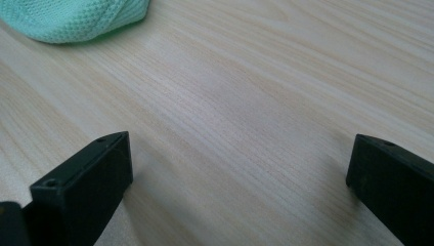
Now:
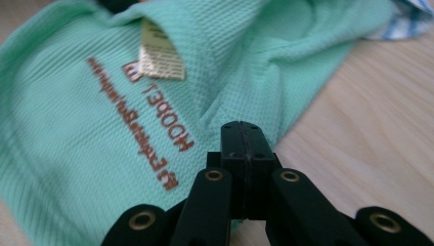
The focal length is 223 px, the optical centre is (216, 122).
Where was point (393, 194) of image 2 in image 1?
[298, 32]
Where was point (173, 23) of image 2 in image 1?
out of view
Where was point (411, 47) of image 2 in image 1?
out of view
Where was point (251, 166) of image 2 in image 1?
moved
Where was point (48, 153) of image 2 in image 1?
out of view
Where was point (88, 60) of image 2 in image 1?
out of view
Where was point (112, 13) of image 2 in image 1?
out of view
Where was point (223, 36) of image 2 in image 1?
out of view
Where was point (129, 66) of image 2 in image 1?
out of view
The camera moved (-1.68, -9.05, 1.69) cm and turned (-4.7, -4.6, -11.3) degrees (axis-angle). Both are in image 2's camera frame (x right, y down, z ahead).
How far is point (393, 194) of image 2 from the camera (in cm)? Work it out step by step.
Match in image 1: (298, 32)
Lens distortion: small
With the camera's turn undone = (298, 32) rotated by (4.7, 4.6, 11.3) degrees = (342, 27)
Parallax in y = 27 - 194 = -167 px
Pixels from centre = 27 - 122 = -95 px
Depth = (focal length * move down - pixels from centre * move ahead) / parallax = (223 * (-9.05) - (-95) * 1.69) / (-167) = (-2018.15 - (-160.55)) / (-167) = -1857.6 / (-167) = 11.1 cm
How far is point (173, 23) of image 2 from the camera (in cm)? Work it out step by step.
Match in image 1: out of view, so can't triangulate
Depth by eye ~ 11.6 cm
